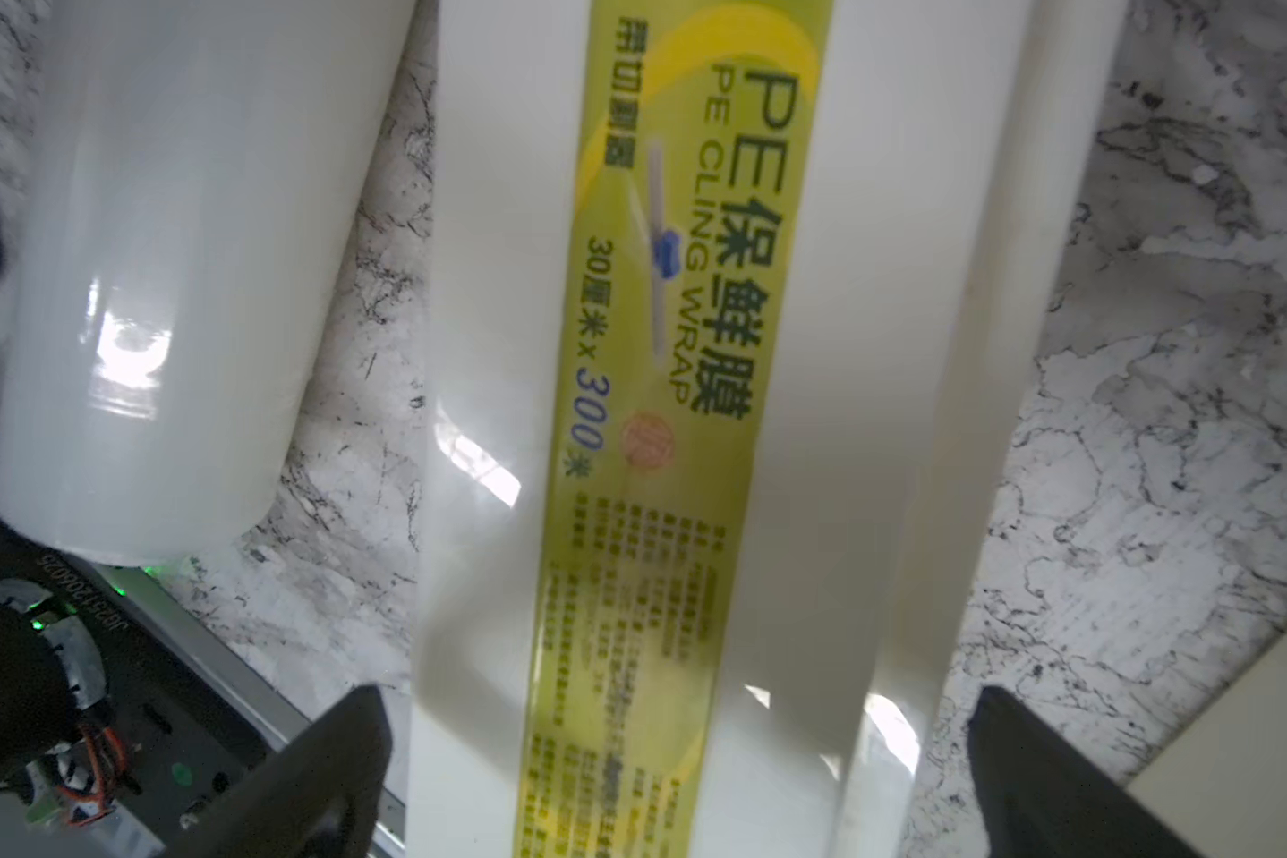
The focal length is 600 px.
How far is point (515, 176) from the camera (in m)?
0.080
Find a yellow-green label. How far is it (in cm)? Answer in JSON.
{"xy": [679, 330], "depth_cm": 7.9}
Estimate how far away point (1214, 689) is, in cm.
16.2
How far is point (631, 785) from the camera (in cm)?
9.3
